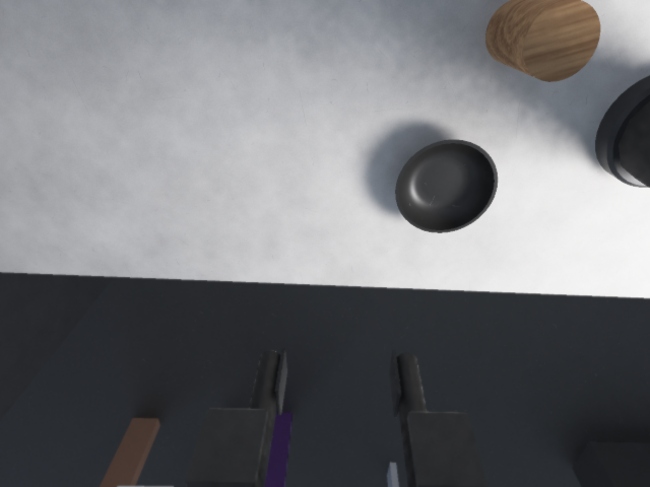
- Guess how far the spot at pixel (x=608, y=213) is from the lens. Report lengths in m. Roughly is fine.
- About 0.36 meters.
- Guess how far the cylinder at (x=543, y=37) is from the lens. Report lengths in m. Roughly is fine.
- About 0.22 meters.
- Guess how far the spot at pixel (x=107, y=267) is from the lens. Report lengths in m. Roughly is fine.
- About 0.41 meters.
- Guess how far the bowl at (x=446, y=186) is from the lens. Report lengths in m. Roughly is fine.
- About 0.34 meters.
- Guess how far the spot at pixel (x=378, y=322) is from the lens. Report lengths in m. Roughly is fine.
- About 1.65 meters.
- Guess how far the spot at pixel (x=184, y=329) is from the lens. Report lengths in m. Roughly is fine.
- About 1.71 meters.
